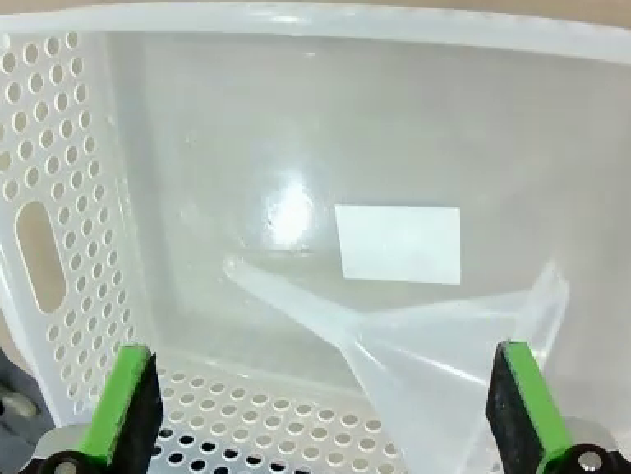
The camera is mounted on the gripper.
> Of point <506, 453> and point <549, 321>, is the latter farther from the camera? Yes or no?
yes
> Of point <290, 178> and point <347, 66>, is the latter farther from the camera? Yes or no?
no
> Of point <406, 163> and point <363, 379>, is the latter farther from the camera? Yes or no?
yes
